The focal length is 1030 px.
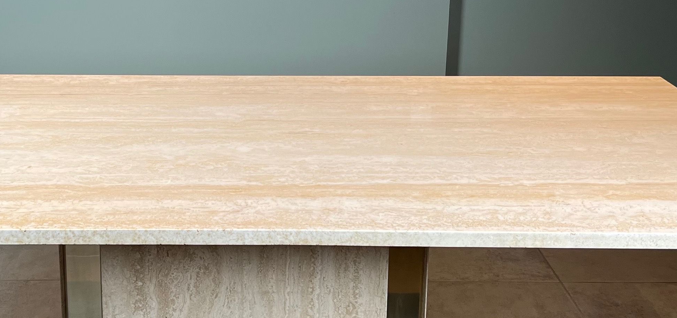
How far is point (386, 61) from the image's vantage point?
4.39 meters

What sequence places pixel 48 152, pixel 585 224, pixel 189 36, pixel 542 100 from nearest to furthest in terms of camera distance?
pixel 585 224
pixel 48 152
pixel 542 100
pixel 189 36

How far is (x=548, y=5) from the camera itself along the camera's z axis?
4.46 metres

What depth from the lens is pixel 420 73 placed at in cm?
438

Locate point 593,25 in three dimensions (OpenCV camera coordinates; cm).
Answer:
(107, -56, 450)

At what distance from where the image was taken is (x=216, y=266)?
2075 millimetres

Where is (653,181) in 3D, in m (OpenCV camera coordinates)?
(0.57, 0.04, 1.94)

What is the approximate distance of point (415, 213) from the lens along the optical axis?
1.71 metres

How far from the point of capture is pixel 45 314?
10.3 feet

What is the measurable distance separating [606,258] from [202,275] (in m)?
2.15

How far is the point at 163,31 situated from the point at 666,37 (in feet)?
6.94

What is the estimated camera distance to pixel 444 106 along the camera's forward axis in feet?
8.32

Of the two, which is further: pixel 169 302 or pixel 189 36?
pixel 189 36

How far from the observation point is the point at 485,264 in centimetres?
372

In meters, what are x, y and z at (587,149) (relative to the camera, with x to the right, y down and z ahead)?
(0.50, -0.02, 2.16)

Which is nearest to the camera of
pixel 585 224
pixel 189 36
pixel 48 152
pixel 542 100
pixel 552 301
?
pixel 585 224

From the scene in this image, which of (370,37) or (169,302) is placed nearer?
(169,302)

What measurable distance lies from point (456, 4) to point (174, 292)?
264 cm

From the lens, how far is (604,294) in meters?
3.48

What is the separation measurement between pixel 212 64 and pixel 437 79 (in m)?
1.68

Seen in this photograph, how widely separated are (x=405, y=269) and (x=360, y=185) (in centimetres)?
34

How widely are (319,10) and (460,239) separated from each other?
2.79 metres

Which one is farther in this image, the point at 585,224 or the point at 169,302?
the point at 169,302
